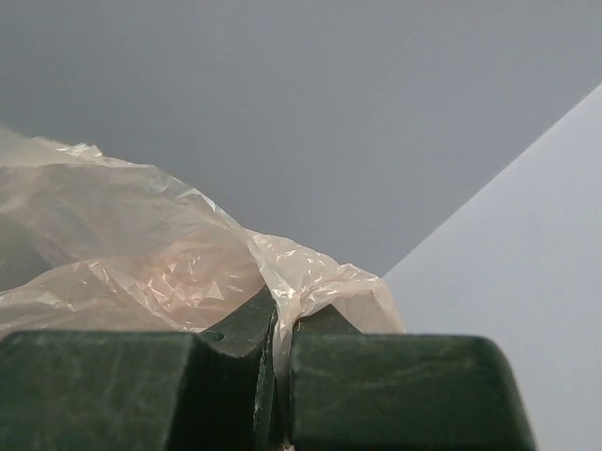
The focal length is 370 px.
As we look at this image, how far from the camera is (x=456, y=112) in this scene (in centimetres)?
58.7

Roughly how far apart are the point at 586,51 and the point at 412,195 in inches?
12.77

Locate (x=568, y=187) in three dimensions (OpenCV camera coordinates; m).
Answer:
(0.348, -0.048, 0.489)

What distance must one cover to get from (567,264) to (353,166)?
0.35m

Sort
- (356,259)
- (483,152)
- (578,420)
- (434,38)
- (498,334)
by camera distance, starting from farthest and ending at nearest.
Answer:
(356,259) > (483,152) > (434,38) > (498,334) > (578,420)

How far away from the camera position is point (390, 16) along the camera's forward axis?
533 mm

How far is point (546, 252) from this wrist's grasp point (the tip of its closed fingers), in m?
0.43

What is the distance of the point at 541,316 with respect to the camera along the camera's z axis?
0.42 m

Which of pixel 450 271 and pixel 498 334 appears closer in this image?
pixel 498 334

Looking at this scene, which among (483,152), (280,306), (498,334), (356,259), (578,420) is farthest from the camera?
(356,259)

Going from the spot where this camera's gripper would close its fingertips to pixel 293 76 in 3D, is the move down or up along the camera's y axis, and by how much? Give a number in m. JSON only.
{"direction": "up", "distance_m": 0.255}

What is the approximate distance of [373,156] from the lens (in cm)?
64.5

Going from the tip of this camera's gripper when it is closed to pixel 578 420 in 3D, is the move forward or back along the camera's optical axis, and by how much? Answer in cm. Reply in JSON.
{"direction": "forward", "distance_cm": 17.9}

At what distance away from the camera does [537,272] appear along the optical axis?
0.46 m

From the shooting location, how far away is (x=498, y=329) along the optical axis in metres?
0.46

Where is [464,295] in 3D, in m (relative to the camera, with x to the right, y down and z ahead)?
(0.231, 0.106, 0.544)

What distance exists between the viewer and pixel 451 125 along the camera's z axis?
23.61 inches

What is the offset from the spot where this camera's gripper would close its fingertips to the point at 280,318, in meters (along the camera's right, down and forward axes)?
(-0.001, 0.004, -0.062)

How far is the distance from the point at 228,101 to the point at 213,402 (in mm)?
641

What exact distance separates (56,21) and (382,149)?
1.858 ft

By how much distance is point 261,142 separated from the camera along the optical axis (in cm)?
65.7

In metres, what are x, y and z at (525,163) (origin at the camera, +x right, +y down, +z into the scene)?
(0.348, -0.097, 0.587)

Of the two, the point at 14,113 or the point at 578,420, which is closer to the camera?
the point at 578,420

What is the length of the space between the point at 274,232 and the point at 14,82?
529 millimetres

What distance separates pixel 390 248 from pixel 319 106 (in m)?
0.31

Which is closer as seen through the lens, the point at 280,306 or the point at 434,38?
the point at 280,306

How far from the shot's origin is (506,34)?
528 mm
